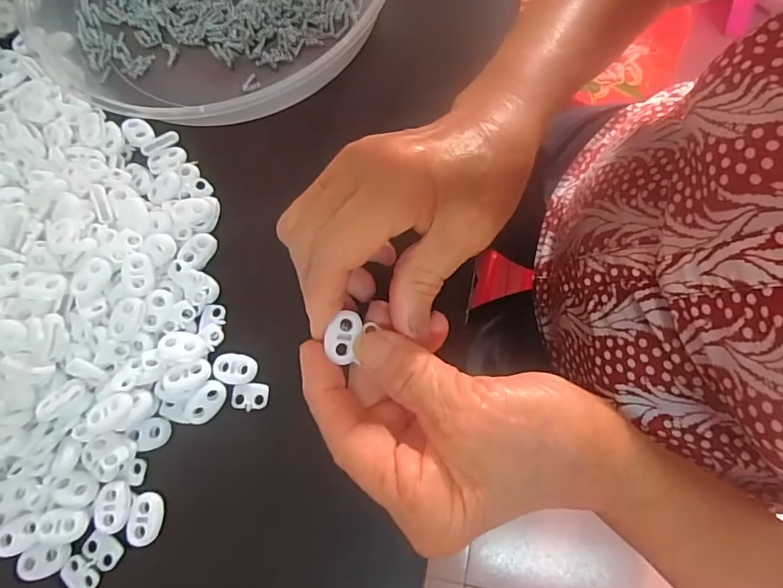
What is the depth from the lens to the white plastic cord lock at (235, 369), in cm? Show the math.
Edges: (212, 369), (258, 369)
True span across the view ~ 2.4 cm
Apparent span = 258 - 212 = 46 px
Focal length ~ 480 px
Distance = focal length * true span / apparent span = 480 * 2.4 / 46 = 25.0 cm
